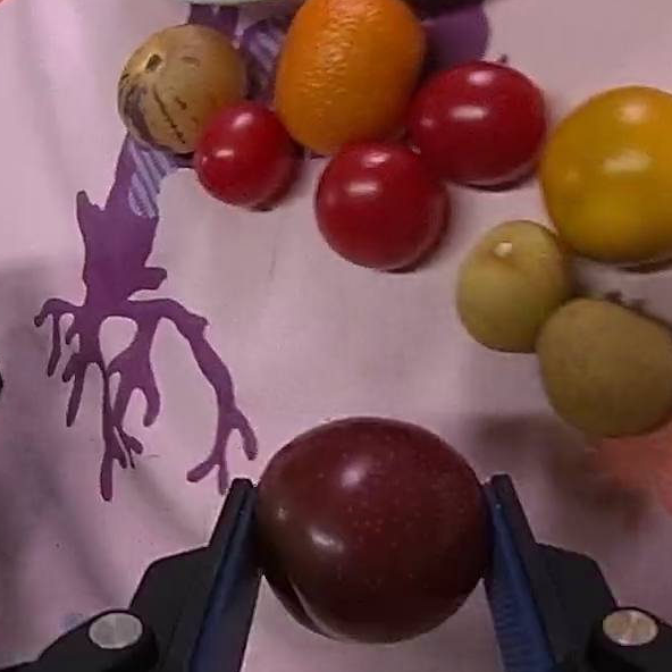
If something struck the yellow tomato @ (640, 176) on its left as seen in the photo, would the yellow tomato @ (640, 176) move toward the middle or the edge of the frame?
the edge

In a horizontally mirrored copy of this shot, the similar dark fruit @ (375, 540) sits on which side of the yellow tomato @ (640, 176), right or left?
right

